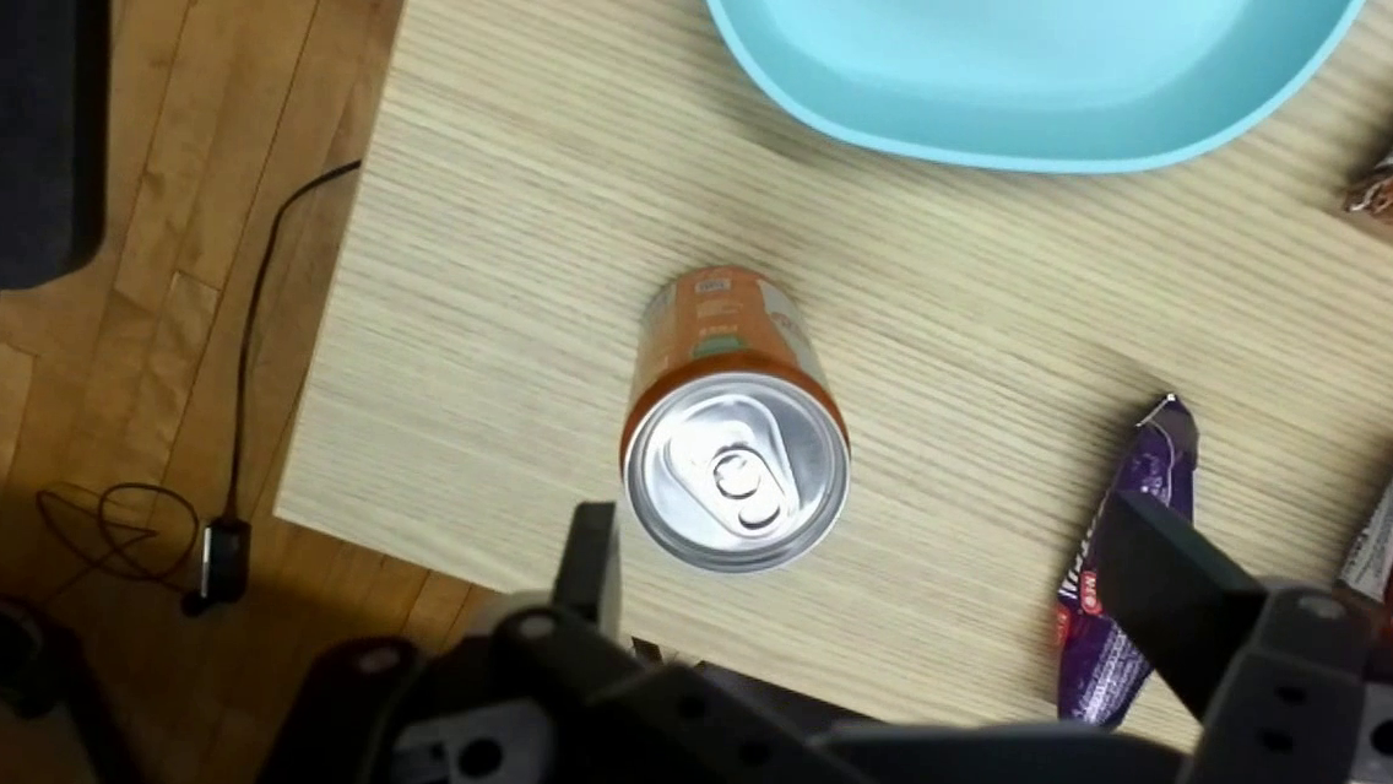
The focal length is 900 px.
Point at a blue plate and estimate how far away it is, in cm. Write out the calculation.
Pixel: (1029, 79)
Edge pixels: (757, 87), (1302, 87)
Size in pixels = 1302 - 757 = 545 px
Real size ~ 15.6 cm
Depth = focal length * real size / size in pixels = 900 * 15.6 / 545 = 25.8 cm
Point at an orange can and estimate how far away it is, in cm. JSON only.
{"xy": [735, 466], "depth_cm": 21.1}
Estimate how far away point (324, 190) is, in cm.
100.7
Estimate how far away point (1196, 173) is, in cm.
28.8
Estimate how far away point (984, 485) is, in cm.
33.1
